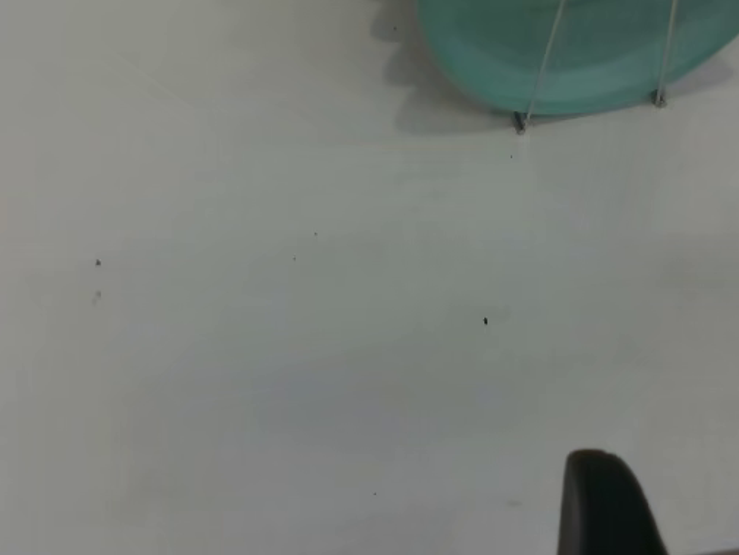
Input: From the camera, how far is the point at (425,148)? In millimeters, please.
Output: Looks like 530 millimeters.
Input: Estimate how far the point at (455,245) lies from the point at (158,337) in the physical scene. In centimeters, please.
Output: It's about 16.9 centimeters.
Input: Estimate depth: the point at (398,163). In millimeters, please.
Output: Its depth is about 526 millimeters.
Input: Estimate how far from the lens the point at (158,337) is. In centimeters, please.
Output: It's about 48.1 centimeters away.
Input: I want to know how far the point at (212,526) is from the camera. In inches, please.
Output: About 16.9 inches from the camera.
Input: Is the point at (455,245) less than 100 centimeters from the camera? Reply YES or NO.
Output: YES.
